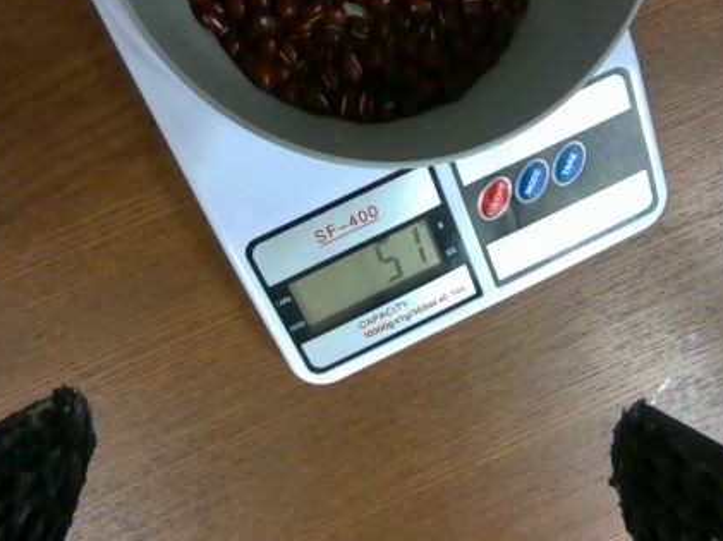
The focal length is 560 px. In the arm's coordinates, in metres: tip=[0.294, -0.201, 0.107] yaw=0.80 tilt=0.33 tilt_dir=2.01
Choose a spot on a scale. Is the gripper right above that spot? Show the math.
Scale: at (375, 251)
Going straight down, the gripper lands at: (326, 289)
Gap right in the picture: about 0.016 m
Gap up in the picture: about 0.013 m
Picture right, in the arm's axes = (cos(yaw), sin(yaw)) = (cos(0.80), sin(0.80)) = (0.697, 0.717)
Picture up, in the arm's axes = (-sin(yaw), cos(yaw)) = (-0.717, 0.697)
Move = gap right * picture right + gap up * picture up = 0.016 * (0.697, 0.717) + 0.013 * (-0.717, 0.697) = (0.002, 0.021) m
Goal = tip + move = (0.294, -0.201) + (0.002, 0.021) = (0.296, -0.180) m
Distance to move = sqrt(0.002^2 + 0.021^2) = 0.021 m
Lined up (within 0.02 m)? 0.021 >= 0.02, so no
